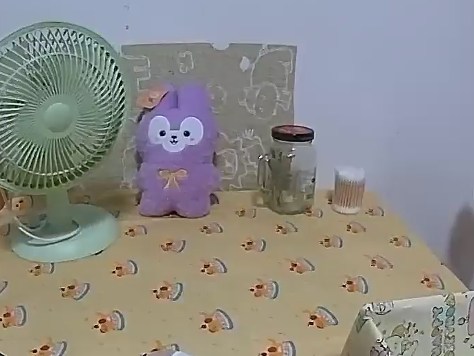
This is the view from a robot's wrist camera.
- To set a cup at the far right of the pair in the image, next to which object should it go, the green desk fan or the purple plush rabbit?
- the purple plush rabbit
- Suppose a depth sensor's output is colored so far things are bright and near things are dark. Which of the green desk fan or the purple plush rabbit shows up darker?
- the green desk fan
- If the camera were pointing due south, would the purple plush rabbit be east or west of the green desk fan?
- west
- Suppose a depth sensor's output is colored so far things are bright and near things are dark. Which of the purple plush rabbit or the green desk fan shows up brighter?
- the purple plush rabbit
